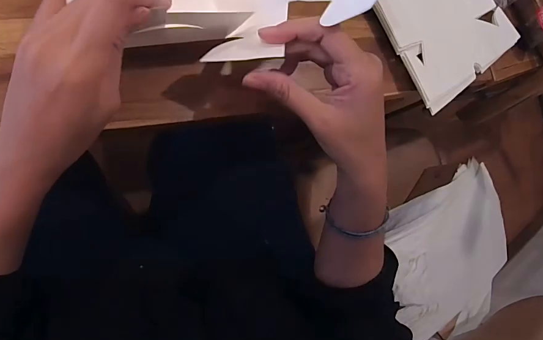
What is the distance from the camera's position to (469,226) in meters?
0.681

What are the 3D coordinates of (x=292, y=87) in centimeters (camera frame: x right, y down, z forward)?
(1.6, -5.8, 26.6)

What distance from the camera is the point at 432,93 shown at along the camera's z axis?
394 millimetres

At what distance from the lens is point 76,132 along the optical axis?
186mm

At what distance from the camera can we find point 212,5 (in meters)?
0.318

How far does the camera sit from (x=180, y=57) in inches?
11.36

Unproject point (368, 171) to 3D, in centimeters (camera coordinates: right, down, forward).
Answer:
(7.8, 0.3, 29.7)

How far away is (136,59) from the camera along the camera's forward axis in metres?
0.269

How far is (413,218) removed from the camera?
61.5 cm

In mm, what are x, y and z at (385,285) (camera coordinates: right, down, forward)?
(177, 178, 534)

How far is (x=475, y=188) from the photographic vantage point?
0.698m

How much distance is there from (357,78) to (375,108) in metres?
0.030

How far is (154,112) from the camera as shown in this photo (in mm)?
284
